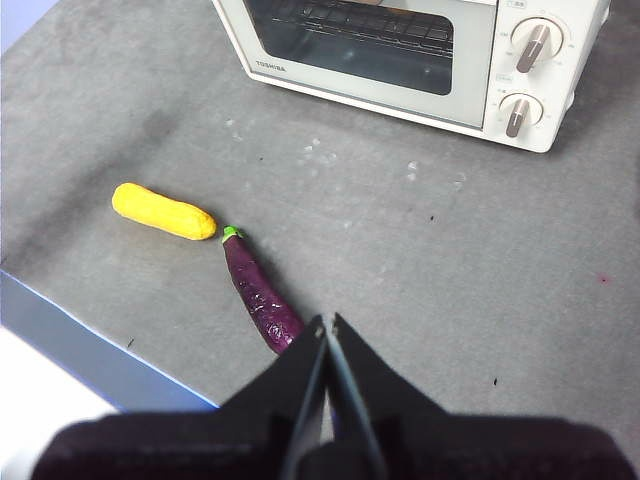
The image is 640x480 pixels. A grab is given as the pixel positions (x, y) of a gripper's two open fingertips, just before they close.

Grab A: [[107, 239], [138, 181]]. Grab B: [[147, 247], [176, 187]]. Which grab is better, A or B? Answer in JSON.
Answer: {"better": "B", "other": "slips"}

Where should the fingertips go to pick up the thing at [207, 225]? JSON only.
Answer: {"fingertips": [[157, 239], [182, 200]]}

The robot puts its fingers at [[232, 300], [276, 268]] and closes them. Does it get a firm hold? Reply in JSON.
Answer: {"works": true}

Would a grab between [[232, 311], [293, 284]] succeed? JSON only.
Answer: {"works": true}

